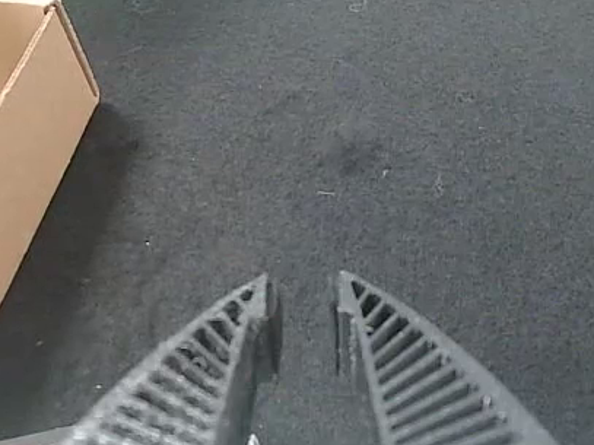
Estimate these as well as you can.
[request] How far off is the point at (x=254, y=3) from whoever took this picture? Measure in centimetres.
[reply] 33.1
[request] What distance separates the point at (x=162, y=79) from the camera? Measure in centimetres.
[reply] 30.3
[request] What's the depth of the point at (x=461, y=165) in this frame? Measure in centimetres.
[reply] 25.6
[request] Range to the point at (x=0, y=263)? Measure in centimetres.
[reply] 23.3
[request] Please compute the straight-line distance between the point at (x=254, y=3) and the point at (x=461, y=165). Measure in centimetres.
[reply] 14.3
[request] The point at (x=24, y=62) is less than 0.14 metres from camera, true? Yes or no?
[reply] No
